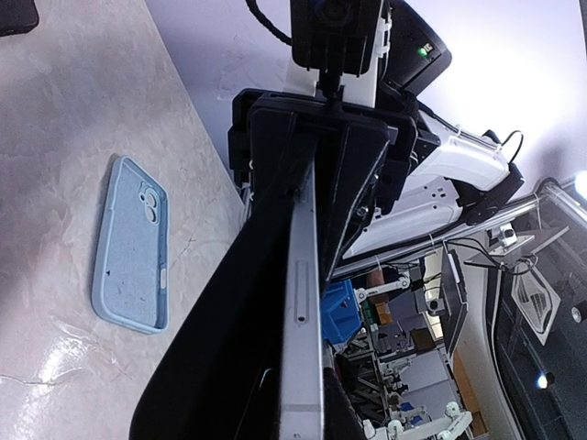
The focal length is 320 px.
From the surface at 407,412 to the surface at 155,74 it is 333.2 centimeters.
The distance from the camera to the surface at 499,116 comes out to 60.5 centimeters.
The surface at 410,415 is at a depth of 263.1 centimeters.
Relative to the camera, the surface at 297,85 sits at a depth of 16.6 centimeters.
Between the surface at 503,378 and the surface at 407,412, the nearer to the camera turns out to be the surface at 407,412.
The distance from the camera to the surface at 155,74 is 38.7 centimeters.
